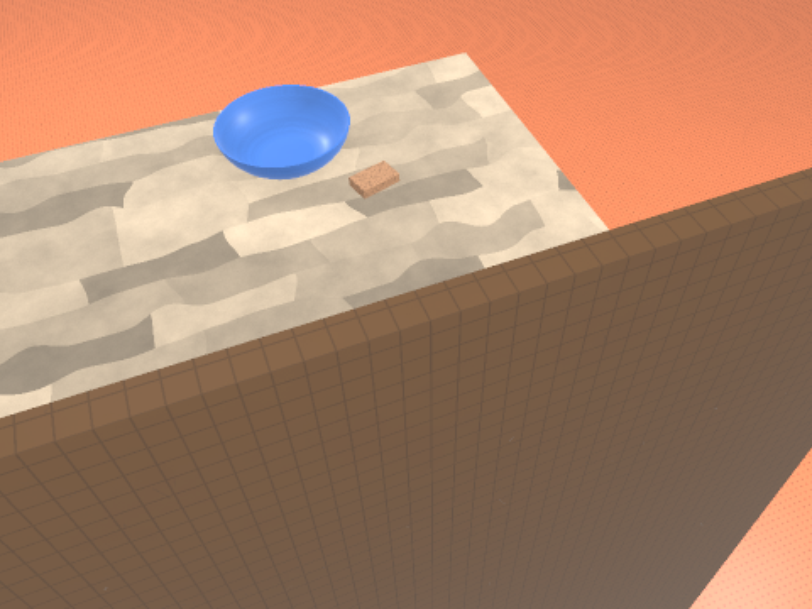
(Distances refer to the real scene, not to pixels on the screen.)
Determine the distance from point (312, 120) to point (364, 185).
Approx. 155 mm.
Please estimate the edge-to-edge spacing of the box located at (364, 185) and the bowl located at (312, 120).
Approx. 31 mm.
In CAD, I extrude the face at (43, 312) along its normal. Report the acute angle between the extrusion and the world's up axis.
Approx. 0°.
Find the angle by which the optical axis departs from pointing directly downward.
Approx. 40°.
